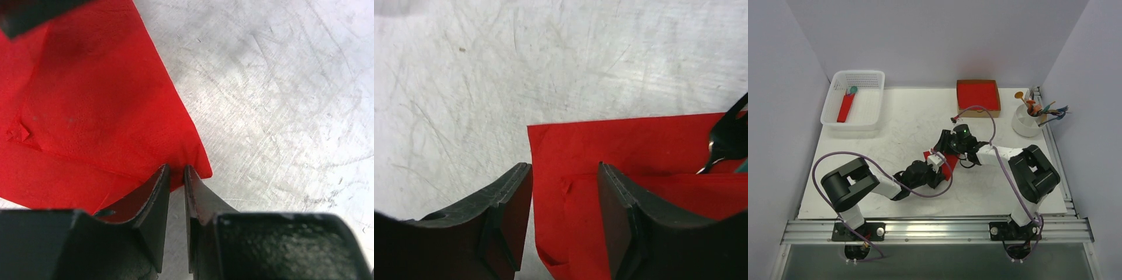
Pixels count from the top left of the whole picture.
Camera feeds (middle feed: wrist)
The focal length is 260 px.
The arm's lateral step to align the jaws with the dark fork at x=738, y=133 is 4 in right.
